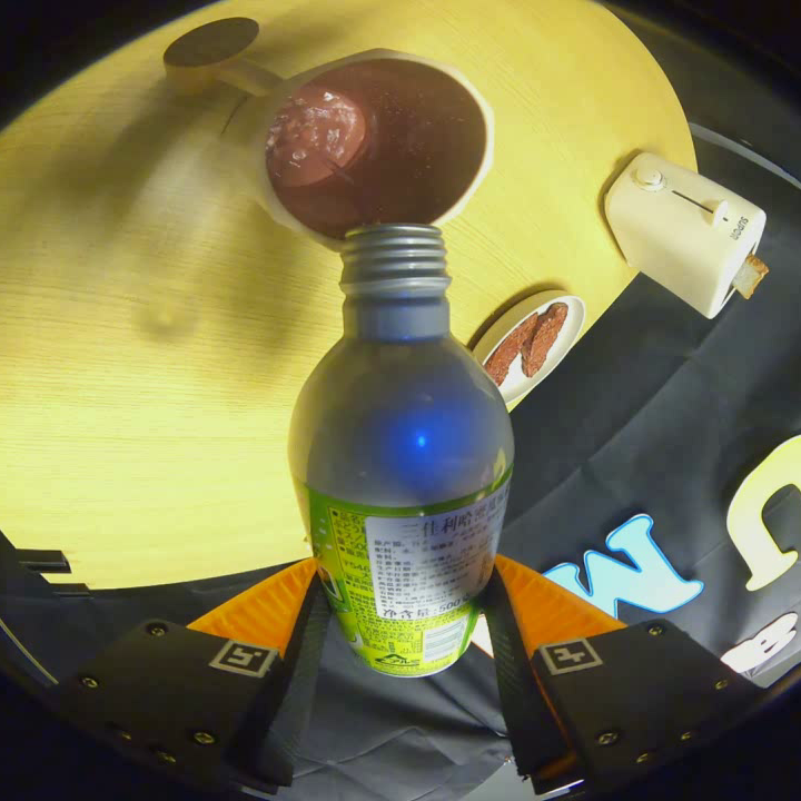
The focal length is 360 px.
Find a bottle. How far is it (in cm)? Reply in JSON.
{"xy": [401, 424], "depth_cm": 7.7}
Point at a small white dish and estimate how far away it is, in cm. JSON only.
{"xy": [514, 387], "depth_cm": 52.4}
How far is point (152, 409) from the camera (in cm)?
23.0
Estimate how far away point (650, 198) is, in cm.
23.8
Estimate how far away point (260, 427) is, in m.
0.31
